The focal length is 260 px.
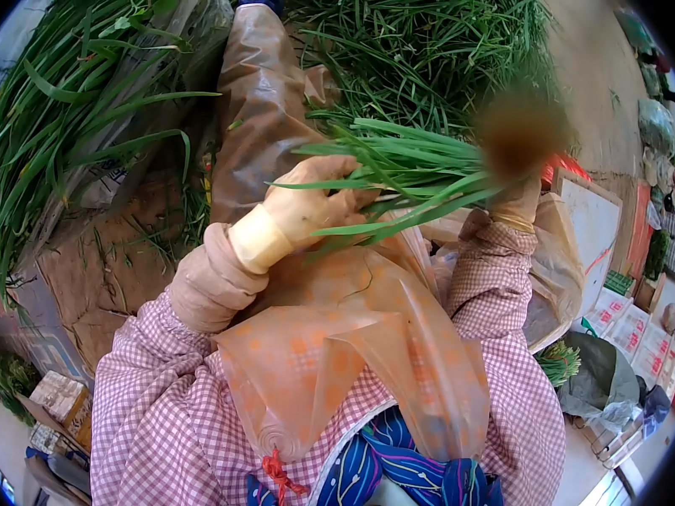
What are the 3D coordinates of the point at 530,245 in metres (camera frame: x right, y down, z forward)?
(0.240, -0.010, 0.256)

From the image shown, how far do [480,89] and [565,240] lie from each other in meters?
0.439

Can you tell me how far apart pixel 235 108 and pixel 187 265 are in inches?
9.30

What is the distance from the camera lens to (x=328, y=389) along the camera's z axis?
5.46 inches

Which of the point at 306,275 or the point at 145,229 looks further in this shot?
the point at 145,229

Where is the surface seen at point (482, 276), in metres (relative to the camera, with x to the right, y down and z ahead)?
(0.187, 0.029, 0.296)

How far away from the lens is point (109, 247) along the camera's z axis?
0.500 metres

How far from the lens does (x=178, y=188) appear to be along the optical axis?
1.628 feet

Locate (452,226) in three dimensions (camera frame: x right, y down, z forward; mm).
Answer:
(215, -49, 449)

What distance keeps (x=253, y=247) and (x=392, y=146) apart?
0.462 ft

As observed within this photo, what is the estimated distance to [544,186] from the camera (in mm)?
374

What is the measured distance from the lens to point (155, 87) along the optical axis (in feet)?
0.724

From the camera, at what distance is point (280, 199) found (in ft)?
0.654

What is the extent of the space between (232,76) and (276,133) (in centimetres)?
14.8

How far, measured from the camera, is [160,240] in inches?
20.80

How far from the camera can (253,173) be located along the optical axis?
300 millimetres

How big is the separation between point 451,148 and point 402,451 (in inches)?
10.06

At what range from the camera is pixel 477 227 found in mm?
317

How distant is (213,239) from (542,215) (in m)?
0.516
